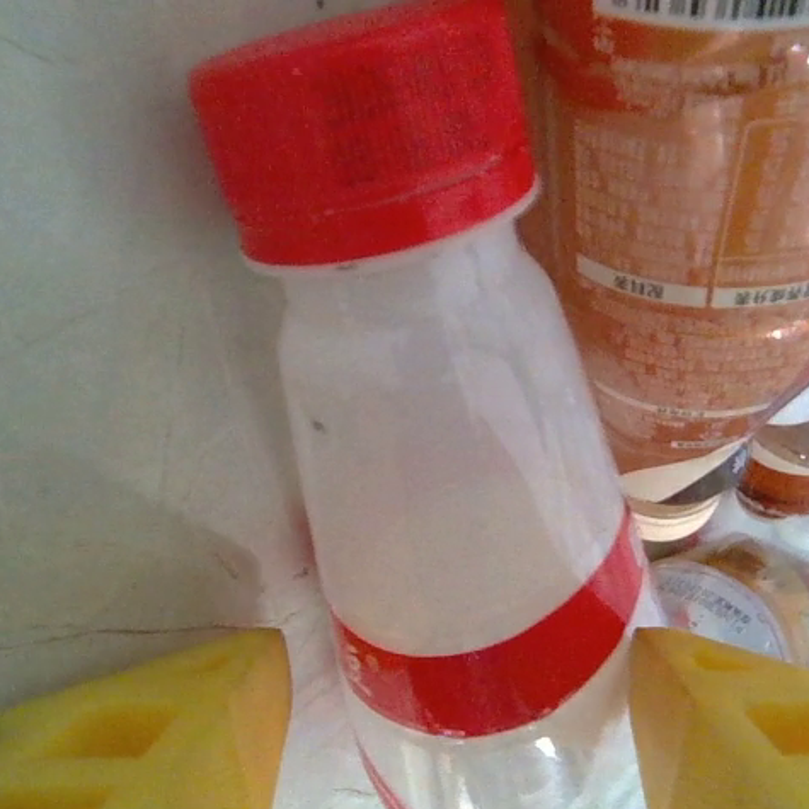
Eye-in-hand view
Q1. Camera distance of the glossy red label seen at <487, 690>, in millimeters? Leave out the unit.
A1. 80

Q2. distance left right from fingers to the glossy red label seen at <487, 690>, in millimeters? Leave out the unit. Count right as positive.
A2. 4

